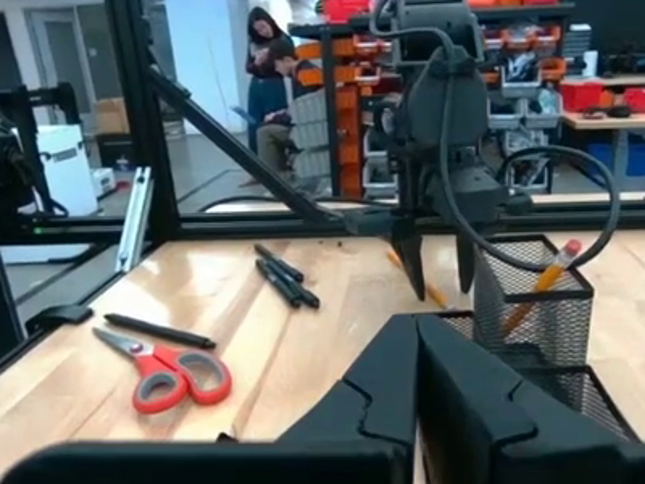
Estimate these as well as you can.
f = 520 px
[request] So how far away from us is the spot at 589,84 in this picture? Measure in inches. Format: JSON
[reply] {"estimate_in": 86.6}
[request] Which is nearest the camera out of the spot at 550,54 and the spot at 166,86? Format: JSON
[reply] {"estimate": "spot at 166,86"}
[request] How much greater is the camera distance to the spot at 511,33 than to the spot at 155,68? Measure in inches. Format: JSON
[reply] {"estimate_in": 50.4}
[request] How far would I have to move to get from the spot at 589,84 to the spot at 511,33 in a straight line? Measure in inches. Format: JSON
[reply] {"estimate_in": 20.3}
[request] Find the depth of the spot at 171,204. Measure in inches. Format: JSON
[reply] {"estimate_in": 29.1}
